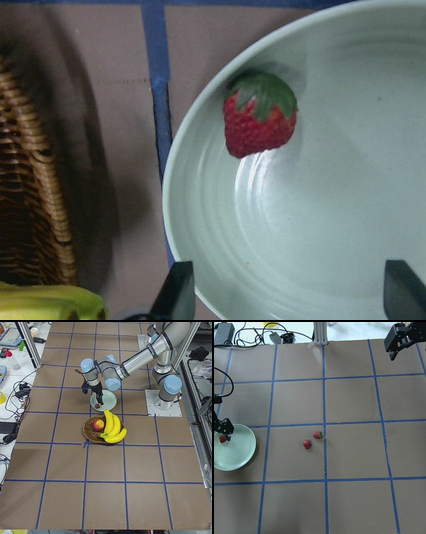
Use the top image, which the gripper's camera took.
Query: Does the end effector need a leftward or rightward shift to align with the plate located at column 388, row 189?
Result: right
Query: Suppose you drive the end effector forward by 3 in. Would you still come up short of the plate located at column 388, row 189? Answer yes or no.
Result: no
